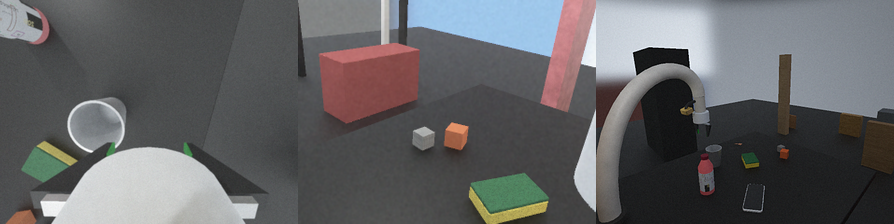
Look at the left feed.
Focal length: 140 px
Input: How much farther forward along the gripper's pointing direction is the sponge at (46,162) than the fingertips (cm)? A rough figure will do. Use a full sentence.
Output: The approach depth from the fingertips to the sponge at (46,162) is about 12 centimetres.
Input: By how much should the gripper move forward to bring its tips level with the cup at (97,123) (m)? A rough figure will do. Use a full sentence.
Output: To be level with the cup at (97,123), the gripper must still advance 0.12 metres.
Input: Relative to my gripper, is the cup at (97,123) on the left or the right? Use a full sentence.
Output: Relative to my fingers, the cup at (97,123) is on my left.
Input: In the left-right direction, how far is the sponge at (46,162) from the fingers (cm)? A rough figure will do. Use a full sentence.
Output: To line the gripper up with the sponge at (46,162), it needs to move 21 centimetres to the left.
